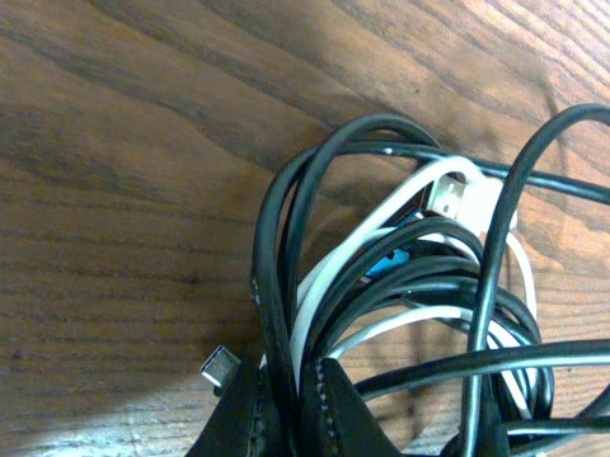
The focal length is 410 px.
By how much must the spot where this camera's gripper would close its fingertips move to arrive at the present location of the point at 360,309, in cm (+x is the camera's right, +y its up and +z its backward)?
(2.0, 1.4, -0.9)

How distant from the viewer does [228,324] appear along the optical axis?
10.3 centimetres

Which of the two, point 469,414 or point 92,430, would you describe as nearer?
point 92,430

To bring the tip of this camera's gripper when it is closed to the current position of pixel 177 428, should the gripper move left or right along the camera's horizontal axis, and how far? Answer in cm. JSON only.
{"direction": "left", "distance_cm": 2.5}

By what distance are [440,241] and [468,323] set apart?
1.26 inches

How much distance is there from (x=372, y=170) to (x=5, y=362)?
0.329 ft

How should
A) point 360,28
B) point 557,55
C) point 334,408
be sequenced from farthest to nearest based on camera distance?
point 557,55 → point 360,28 → point 334,408

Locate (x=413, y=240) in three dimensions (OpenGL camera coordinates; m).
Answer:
(0.030, -0.003, -0.115)

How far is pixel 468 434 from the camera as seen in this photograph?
11.9 cm

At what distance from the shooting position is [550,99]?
0.165 meters

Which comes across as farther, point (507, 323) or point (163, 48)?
point (507, 323)

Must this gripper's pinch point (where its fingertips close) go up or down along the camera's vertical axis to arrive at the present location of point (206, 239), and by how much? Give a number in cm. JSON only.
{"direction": "up", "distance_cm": 3.2}

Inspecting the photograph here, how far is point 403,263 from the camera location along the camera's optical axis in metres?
0.113

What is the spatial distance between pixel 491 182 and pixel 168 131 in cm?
10.3

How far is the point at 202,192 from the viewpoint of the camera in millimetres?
95

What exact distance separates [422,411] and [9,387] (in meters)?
0.125

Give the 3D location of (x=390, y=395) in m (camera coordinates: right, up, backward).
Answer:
(0.028, -0.055, -0.137)

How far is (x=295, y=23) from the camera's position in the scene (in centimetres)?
10.3

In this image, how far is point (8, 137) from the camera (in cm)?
7.4

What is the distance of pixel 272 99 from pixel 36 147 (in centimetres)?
5.3

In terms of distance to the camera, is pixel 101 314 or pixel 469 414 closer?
pixel 101 314

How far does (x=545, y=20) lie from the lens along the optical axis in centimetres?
15.8

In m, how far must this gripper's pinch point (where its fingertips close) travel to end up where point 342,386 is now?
0.023

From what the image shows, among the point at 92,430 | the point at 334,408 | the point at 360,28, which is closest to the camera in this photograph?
the point at 334,408

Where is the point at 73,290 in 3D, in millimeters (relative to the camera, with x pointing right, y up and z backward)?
(-48, -13, -83)

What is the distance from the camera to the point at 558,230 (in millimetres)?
180

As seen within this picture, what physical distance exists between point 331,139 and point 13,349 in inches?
3.27
